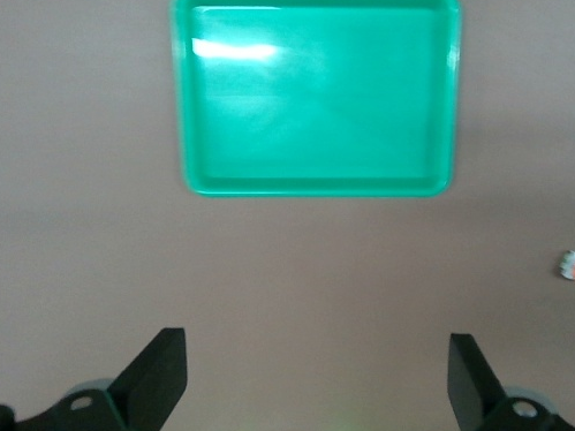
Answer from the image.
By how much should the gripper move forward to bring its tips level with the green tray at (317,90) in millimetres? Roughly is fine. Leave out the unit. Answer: 417
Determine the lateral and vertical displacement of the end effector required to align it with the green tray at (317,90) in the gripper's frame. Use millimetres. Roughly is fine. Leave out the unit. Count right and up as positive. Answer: -26, 153
